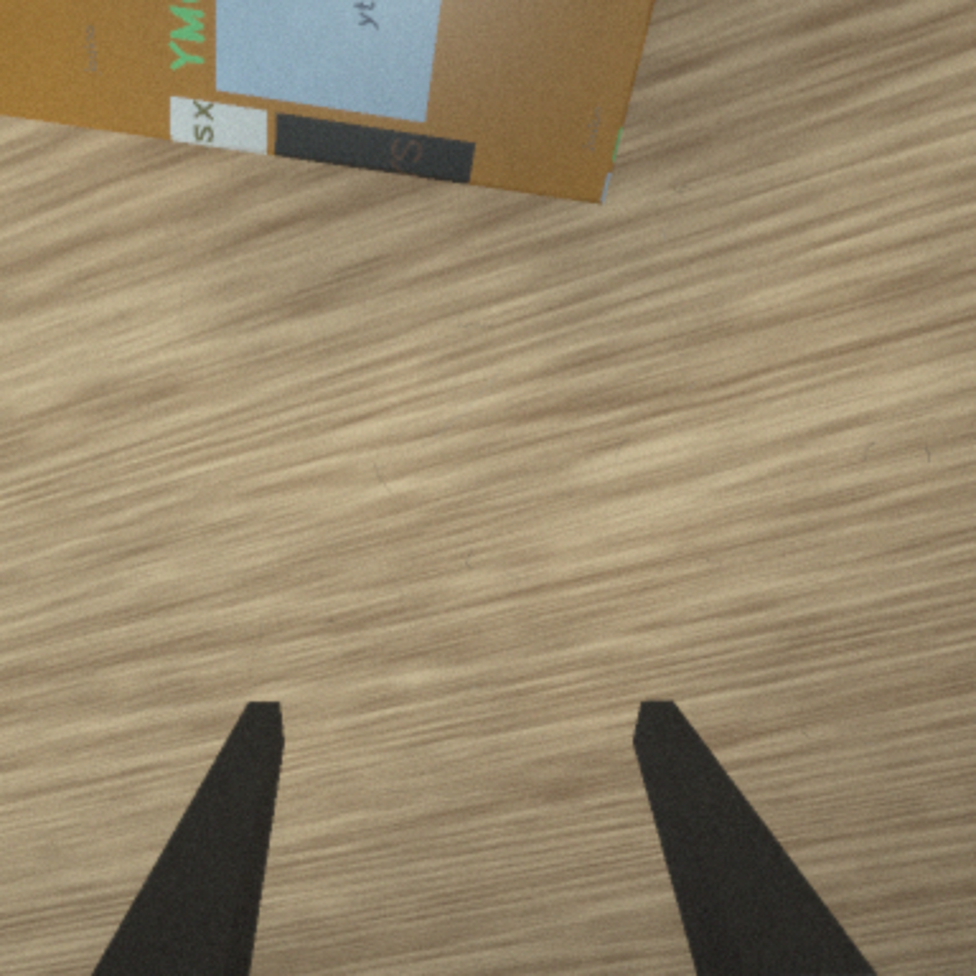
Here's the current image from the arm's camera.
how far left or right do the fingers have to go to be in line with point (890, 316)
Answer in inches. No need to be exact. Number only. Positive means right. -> 4
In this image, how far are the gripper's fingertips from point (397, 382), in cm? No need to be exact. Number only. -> 8
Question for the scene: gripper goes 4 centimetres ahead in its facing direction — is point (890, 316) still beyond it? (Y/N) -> Y
